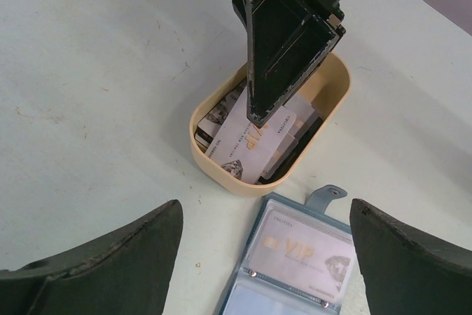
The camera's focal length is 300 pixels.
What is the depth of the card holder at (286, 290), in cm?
26.9
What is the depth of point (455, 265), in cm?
6.8
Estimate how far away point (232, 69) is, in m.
0.343
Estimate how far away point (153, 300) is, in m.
0.110
